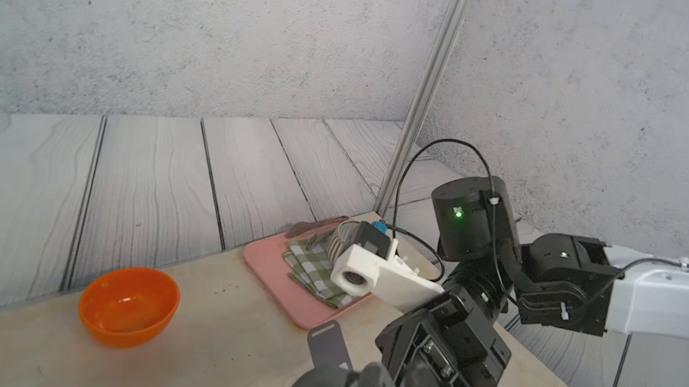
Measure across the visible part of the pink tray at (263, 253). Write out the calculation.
Physical size ≈ 21.1 cm
Opposite edges: (245, 248), (339, 314)
Apparent size = sqrt((339 - 245)^2 + (314 - 248)^2) = 115 px
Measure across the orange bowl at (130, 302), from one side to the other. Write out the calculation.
Physical size ≈ 10.4 cm
Opposite edges: (118, 270), (142, 342)
Apparent size = sqrt((142 - 118)^2 + (342 - 270)^2) = 76 px
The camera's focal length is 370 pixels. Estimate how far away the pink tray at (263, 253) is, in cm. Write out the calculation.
Depth = focal length * physical size / apparent size = 370 * 21.1 / 115 = 67.9 cm
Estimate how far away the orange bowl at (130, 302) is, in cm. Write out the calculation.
Depth = focal length * physical size / apparent size = 370 * 10.4 / 76 = 50.6 cm
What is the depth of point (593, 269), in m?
0.303
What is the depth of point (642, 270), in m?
0.304
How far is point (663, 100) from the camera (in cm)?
63.3
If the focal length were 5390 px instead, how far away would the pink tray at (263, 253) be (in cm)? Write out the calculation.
Depth = focal length * physical size / apparent size = 5390 * 21.1 / 115 = 988.9 cm
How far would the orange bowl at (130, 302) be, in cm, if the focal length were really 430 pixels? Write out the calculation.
Depth = focal length * physical size / apparent size = 430 * 10.4 / 76 = 58.8 cm
